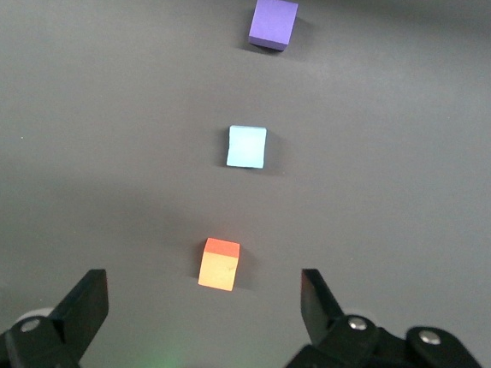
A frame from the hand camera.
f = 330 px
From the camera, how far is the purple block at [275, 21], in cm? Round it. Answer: About 50 cm
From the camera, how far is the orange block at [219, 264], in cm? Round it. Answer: About 56 cm
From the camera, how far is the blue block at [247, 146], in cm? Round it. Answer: About 54 cm
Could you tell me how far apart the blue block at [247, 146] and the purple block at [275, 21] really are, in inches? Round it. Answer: About 8 in
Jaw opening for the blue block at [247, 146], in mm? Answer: About 58 mm
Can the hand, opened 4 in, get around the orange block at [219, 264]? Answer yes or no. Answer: Yes
